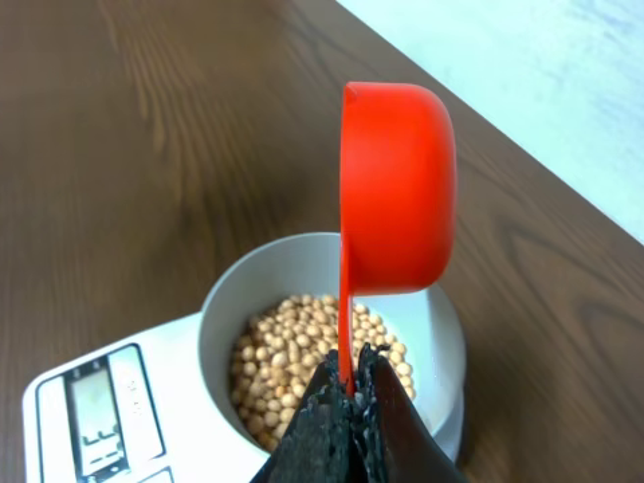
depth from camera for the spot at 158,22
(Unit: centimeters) roughly 60.3 cm
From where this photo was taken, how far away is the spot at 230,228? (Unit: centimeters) roughly 35.1 cm
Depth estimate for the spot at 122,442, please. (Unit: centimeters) roughly 22.1 cm
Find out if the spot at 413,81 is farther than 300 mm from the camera yes
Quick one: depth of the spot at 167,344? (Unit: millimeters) roughly 256 mm
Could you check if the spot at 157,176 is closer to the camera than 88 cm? yes
